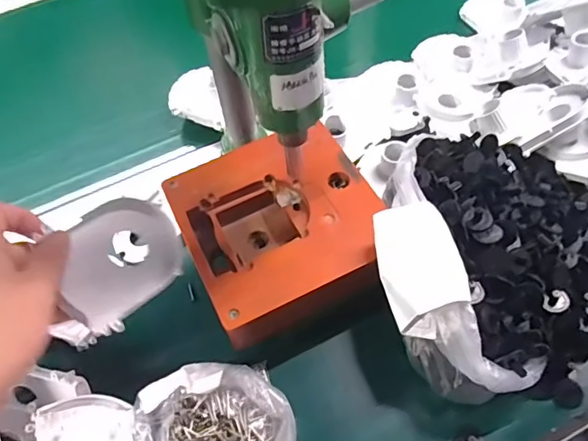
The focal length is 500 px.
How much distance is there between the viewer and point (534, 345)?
33.9 centimetres

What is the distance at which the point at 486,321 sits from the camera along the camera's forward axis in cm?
34.3

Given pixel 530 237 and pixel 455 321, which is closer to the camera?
pixel 455 321

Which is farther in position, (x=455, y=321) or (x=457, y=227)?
(x=457, y=227)

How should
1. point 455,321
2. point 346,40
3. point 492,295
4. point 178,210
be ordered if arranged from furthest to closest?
1. point 346,40
2. point 178,210
3. point 492,295
4. point 455,321

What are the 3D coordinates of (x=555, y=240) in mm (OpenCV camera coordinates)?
(202, 16, 389)

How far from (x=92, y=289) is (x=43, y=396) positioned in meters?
0.122

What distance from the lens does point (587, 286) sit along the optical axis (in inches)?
15.95

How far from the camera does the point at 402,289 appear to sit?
326 mm

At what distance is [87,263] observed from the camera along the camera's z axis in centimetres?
30.2

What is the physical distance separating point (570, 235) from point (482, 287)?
0.347ft

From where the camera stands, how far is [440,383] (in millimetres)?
344

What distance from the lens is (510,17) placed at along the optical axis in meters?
0.584

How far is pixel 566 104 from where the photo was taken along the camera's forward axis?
0.447 m

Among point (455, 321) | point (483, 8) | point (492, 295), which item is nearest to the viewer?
point (455, 321)

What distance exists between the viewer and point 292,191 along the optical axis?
411 millimetres

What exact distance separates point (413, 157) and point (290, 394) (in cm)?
20.7

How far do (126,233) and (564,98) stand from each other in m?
0.394

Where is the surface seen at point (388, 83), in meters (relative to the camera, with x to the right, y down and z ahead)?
(0.103, -0.149, 0.543)

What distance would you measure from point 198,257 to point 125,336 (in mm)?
103

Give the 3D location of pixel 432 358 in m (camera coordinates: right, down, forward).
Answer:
(0.095, 0.095, 0.344)

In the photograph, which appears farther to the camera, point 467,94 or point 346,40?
point 346,40

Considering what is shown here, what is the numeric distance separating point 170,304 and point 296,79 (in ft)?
0.790
